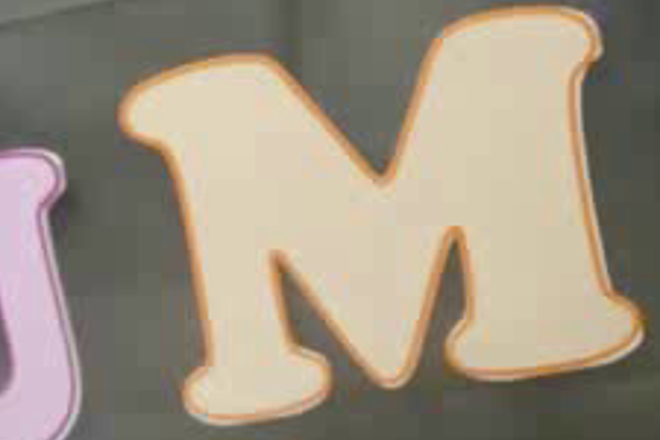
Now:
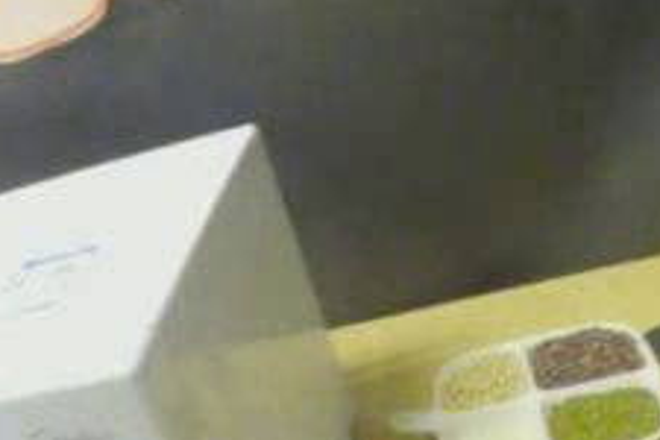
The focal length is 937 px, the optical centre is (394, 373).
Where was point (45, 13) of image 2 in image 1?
[268, 384]
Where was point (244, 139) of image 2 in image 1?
out of view
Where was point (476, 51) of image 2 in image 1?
out of view
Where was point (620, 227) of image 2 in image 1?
out of view
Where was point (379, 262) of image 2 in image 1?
out of view
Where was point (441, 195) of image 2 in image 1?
out of view
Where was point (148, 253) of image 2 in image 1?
out of view
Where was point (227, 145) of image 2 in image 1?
out of view
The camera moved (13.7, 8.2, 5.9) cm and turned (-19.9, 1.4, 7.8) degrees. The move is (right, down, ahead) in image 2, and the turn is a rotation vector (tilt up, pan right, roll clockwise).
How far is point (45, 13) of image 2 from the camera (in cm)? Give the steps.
Same point in image 1: (268, 384)
Lens distortion: too large to triangulate
Depth ≈ 65.0 cm
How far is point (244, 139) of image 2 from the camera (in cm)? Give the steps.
Same point in image 1: out of view, so can't triangulate
Depth ≈ 56.3 cm
